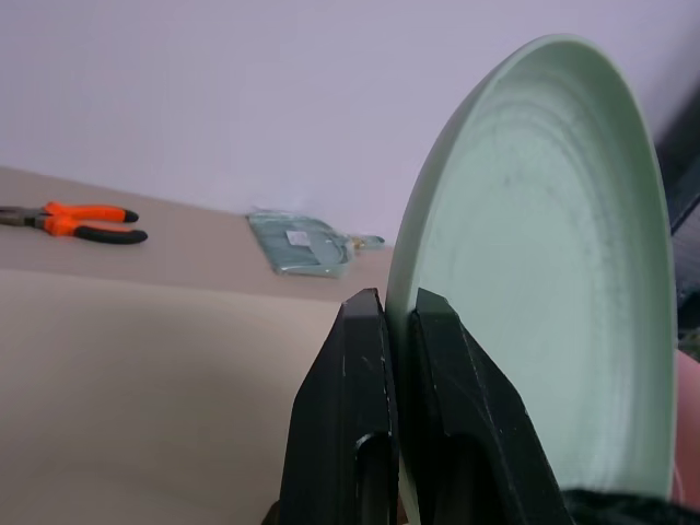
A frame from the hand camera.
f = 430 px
Question: Looking at this photo, what's the depth of pixel (598, 363)? In cm, please. Just the number.
Answer: 19.8

Question: Is pixel (599, 136) nearer the camera than pixel (380, 393), or is it the reverse?
Answer: pixel (380, 393)

Question: farther from camera: pixel (479, 91) than pixel (438, 324)?
Answer: yep

